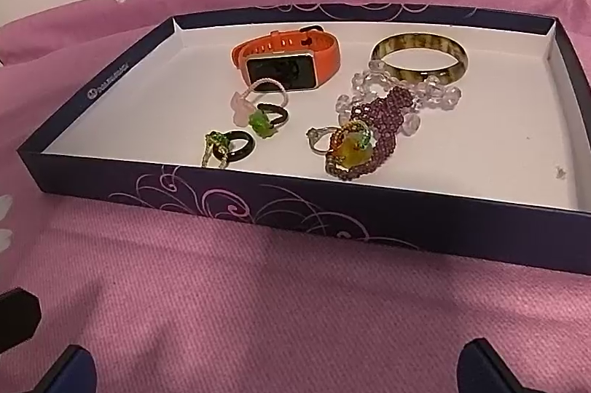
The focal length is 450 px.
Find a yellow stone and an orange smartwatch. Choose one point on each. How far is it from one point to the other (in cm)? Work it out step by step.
Yellow stone: pixel (349, 151), depth ≈ 19.8 cm
Orange smartwatch: pixel (287, 63), depth ≈ 25.0 cm
Gap across the image ≈ 6.6 cm
Depth gap = 25.0 - 19.8 = 5.2 cm
Straight-line distance = √(gap across the image² + depth gap²) = √(6.6² + 5.2²) = 8.4 cm
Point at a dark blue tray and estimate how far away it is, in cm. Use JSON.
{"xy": [345, 223], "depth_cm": 16.9}
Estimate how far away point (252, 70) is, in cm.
25.8
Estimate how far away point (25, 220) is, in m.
0.231
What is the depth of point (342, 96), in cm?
23.4
